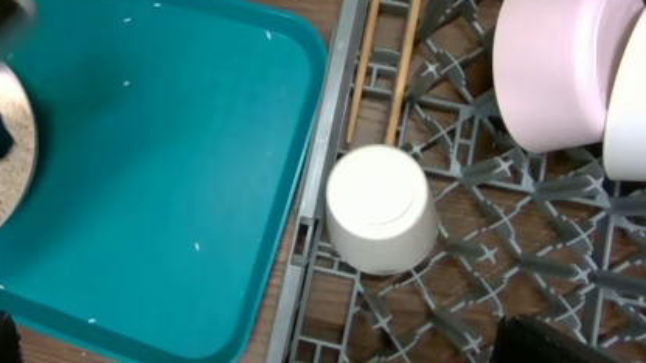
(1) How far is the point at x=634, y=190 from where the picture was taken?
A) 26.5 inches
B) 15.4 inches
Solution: B)
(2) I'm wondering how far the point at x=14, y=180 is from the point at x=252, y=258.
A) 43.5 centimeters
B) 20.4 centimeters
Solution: B)
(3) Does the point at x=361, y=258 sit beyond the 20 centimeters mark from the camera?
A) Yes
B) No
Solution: A)
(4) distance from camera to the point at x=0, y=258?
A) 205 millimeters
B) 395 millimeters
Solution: B)
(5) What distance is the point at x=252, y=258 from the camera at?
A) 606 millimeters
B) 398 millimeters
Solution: B)
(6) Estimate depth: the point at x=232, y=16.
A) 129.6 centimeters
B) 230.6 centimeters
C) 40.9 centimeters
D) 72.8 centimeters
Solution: C)
